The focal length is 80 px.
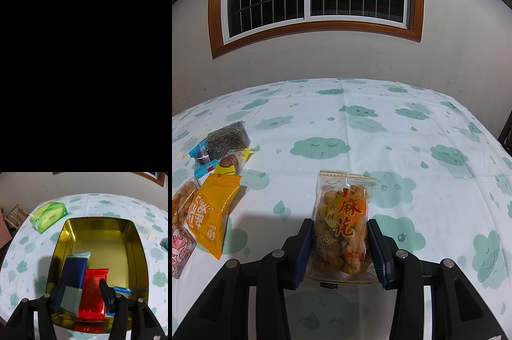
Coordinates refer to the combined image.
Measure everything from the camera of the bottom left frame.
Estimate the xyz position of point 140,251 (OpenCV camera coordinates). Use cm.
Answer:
(11.8, -1.1, 13.8)

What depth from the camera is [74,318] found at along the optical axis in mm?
125

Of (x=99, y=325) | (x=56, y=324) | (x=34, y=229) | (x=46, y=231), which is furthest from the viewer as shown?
(x=34, y=229)

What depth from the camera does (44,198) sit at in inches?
35.63

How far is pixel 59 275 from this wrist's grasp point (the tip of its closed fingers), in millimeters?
62

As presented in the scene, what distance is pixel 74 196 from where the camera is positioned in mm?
379

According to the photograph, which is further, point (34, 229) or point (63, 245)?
point (34, 229)

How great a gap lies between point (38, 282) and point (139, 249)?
0.26 meters

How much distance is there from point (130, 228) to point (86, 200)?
0.28 m

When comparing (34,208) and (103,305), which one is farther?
(34,208)

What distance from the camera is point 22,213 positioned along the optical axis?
1.03 meters

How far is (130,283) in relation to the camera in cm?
14.8

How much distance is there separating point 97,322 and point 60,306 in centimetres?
7.8

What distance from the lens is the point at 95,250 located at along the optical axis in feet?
0.64

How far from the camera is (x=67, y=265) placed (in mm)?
159

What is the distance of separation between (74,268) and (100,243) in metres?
0.10

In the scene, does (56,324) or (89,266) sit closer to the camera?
(56,324)

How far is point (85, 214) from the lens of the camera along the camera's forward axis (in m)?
0.27

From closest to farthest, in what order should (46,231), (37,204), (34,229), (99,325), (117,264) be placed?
(99,325) < (117,264) < (46,231) < (34,229) < (37,204)

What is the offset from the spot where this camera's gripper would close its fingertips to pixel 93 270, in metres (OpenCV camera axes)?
(0.022, -0.012, 0.030)

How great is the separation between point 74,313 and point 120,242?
195 mm

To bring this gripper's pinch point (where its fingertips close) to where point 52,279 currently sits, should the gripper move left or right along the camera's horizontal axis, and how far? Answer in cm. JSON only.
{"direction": "left", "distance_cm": 5.6}

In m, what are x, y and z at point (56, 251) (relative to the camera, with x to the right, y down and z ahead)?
(-0.055, -0.010, 0.156)

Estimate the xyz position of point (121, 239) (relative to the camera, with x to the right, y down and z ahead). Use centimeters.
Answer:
(10.3, -4.5, 19.9)

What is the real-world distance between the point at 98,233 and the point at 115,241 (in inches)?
2.04

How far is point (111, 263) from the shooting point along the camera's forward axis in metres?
0.17

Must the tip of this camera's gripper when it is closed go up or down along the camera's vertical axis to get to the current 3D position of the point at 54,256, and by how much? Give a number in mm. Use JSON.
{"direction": "up", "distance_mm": 40}
